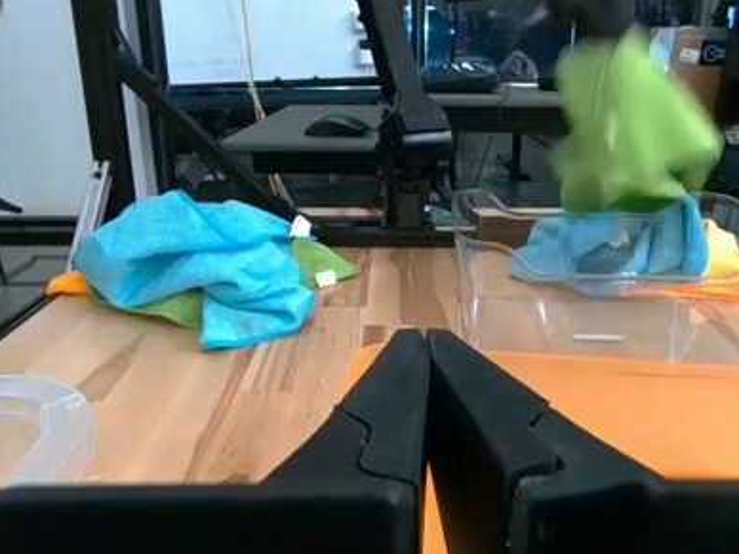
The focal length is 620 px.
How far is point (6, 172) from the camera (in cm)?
303.5
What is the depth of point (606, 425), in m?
0.412
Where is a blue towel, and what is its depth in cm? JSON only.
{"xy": [179, 246], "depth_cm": 53.1}
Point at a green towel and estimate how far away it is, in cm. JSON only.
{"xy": [179, 307], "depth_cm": 54.6}
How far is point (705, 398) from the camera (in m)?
0.442
